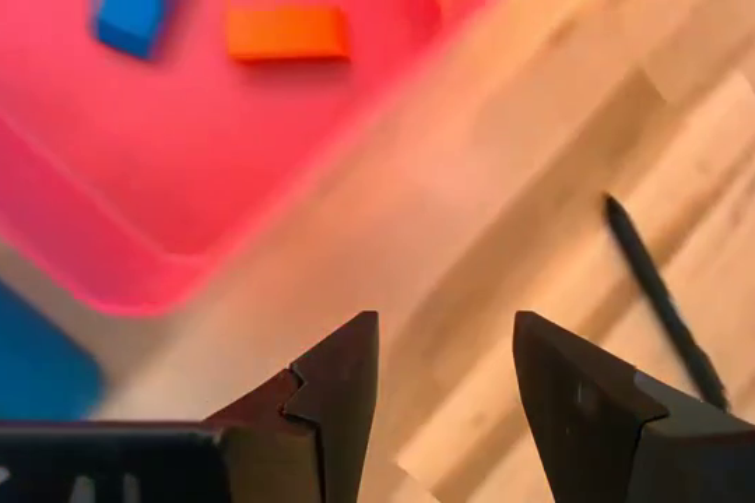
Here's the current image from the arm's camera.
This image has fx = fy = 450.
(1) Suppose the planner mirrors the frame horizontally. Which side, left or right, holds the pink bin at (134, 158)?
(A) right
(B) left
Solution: A
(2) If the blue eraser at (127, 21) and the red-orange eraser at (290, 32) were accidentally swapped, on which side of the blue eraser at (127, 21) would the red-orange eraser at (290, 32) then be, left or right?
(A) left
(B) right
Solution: A
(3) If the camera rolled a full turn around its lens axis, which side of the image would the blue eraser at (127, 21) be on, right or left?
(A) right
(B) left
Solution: B
